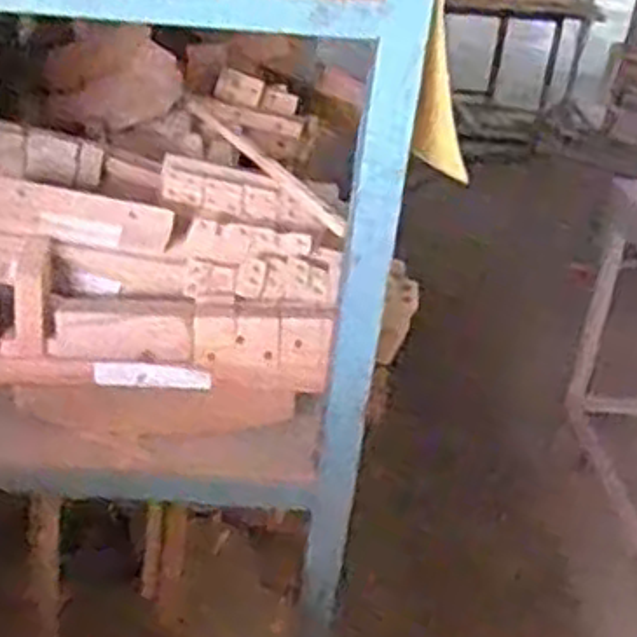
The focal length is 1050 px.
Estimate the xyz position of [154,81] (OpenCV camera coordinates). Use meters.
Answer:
(-0.268, -0.388, 1.691)

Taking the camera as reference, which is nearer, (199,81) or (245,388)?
(245,388)

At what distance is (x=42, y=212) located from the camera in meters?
1.30

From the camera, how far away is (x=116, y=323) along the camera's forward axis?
127.7cm

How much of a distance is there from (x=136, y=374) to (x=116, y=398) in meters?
0.05

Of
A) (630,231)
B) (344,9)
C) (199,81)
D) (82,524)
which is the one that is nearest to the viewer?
(344,9)

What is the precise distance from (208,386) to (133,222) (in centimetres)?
23.2

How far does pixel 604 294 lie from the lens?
2720 mm

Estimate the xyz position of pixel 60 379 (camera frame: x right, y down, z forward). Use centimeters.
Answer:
(-32.7, 7.7, 130.3)

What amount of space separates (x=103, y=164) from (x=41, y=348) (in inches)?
12.29

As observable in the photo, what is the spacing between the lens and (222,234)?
1367mm

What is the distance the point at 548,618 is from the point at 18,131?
1741mm

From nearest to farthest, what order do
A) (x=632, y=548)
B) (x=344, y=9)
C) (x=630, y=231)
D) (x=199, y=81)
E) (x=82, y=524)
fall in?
1. (x=344, y=9)
2. (x=82, y=524)
3. (x=199, y=81)
4. (x=632, y=548)
5. (x=630, y=231)

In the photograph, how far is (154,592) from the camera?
5.726 feet

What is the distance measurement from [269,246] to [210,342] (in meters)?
0.17

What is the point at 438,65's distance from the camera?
1.11 m

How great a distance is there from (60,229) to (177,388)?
0.26 m

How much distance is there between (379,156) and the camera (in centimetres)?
111.7

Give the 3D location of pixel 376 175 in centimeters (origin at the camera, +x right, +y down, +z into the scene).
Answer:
(6.0, -15.1, 111.6)

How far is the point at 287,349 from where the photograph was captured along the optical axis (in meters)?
1.29

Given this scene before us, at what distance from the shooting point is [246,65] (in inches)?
82.41

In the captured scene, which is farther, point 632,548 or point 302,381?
point 632,548

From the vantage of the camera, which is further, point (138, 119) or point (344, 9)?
point (138, 119)
